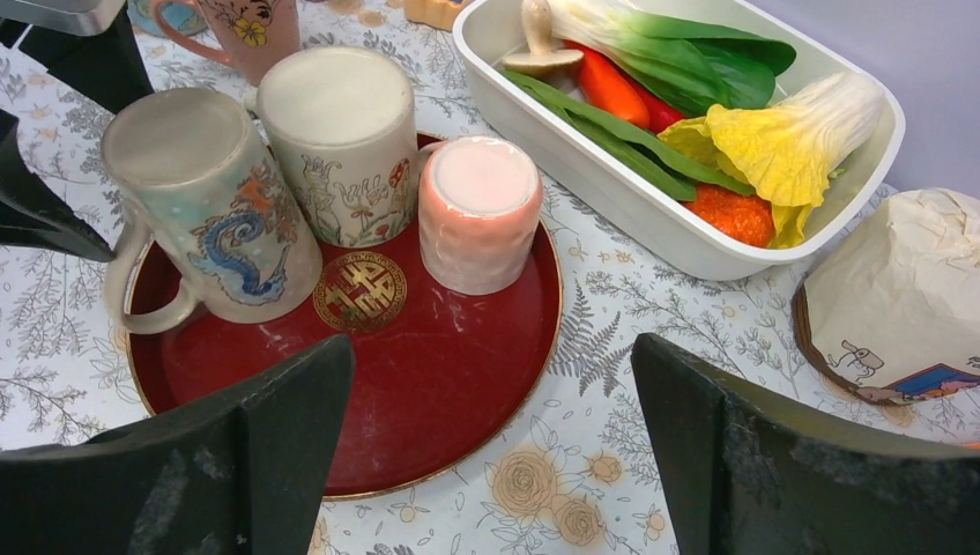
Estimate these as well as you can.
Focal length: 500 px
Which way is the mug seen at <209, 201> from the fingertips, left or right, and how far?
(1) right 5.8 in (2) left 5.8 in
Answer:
(2) left 5.8 in
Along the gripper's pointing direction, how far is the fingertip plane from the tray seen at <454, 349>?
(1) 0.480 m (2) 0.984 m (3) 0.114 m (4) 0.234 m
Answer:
(3) 0.114 m
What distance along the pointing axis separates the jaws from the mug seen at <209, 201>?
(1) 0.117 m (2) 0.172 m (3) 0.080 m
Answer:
(1) 0.117 m
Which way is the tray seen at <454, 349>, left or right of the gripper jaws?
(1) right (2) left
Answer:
(2) left
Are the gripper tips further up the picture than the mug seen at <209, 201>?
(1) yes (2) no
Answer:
(2) no
